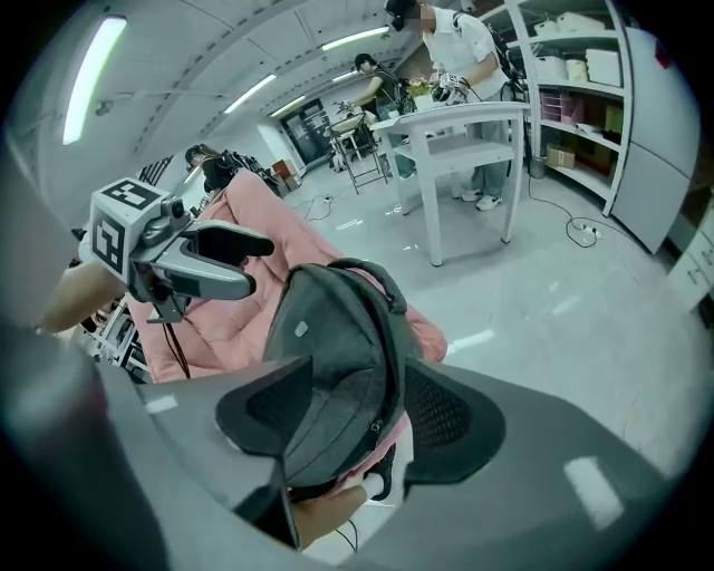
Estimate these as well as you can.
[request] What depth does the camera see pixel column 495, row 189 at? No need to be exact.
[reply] Pixel column 495, row 189 sits about 995 mm away.
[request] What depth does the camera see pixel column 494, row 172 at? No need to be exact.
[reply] Pixel column 494, row 172 sits about 907 mm away.
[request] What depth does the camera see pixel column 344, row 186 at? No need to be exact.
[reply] Pixel column 344, row 186 sits about 2764 mm away.
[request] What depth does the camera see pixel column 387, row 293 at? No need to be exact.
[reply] Pixel column 387, row 293 sits about 199 mm away.
